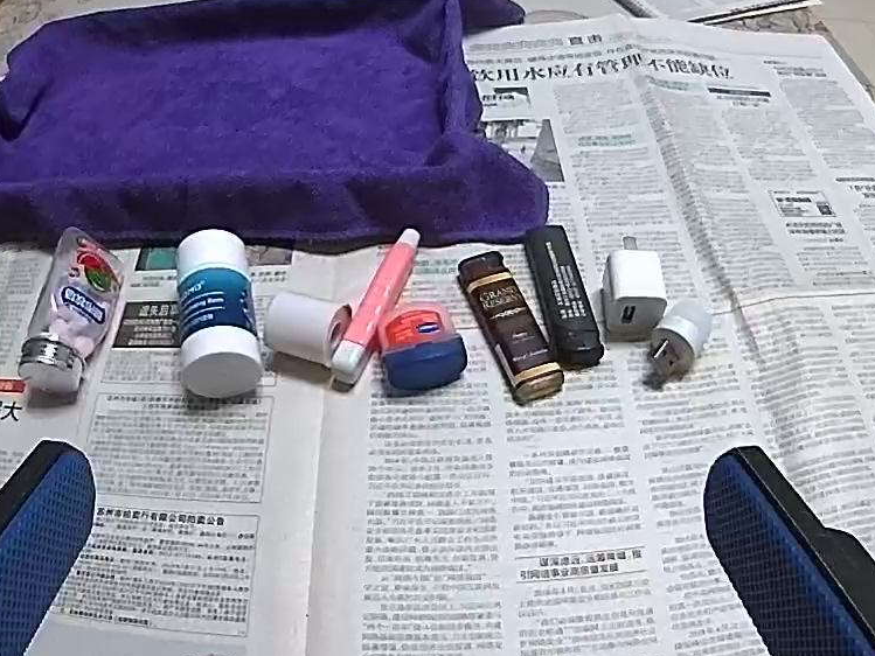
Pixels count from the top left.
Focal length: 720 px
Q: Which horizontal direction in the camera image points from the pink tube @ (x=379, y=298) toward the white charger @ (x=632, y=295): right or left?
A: right
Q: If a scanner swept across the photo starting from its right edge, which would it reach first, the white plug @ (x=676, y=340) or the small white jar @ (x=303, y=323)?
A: the white plug
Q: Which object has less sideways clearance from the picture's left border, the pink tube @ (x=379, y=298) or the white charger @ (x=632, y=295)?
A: the pink tube
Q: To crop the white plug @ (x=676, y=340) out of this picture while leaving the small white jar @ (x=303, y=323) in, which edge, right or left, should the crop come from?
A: right
